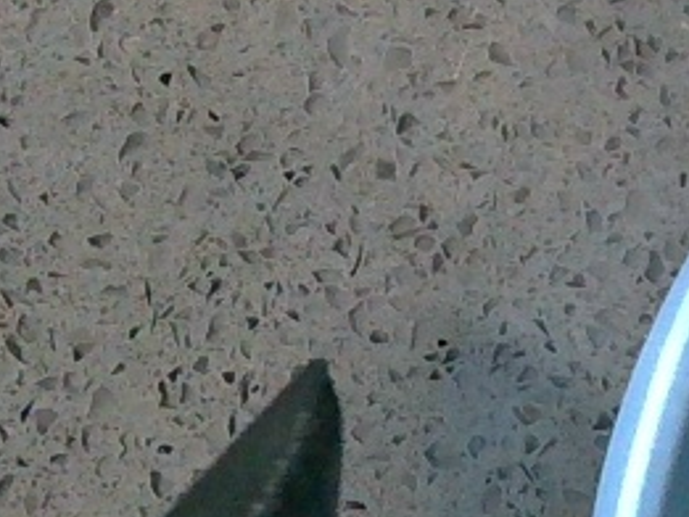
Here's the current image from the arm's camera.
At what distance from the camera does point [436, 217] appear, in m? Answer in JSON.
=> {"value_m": 0.125}
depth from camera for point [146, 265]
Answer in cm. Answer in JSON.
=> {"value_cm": 12.3}
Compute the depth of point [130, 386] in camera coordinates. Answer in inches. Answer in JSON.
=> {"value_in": 4.8}
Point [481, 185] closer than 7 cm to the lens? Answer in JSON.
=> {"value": false}
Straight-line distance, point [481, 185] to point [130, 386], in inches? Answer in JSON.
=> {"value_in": 1.8}
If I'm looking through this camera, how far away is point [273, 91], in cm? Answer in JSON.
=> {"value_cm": 12.7}
